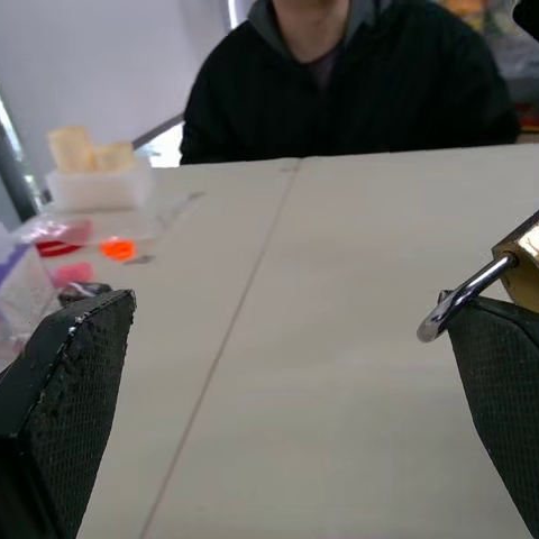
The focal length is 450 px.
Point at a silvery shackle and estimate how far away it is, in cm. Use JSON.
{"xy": [459, 301], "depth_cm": 8.8}
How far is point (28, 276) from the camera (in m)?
0.383
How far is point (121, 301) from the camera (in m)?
0.095
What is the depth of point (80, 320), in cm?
7.6
